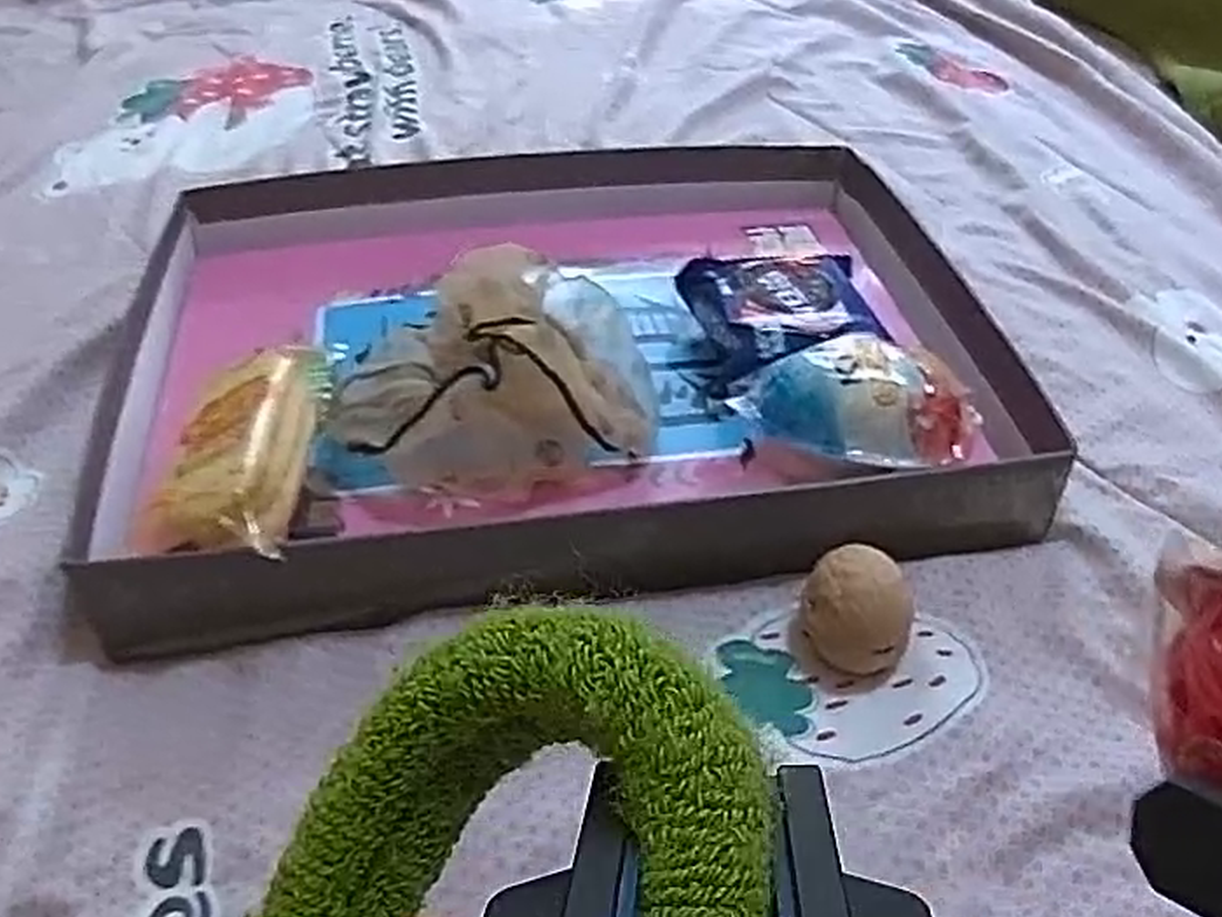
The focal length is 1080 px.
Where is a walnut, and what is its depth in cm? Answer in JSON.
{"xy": [854, 608], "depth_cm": 27.5}
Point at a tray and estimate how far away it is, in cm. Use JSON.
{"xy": [562, 561], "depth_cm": 29.3}
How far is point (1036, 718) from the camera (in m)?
0.28
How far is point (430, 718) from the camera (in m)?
0.12
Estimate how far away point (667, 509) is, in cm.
29.2
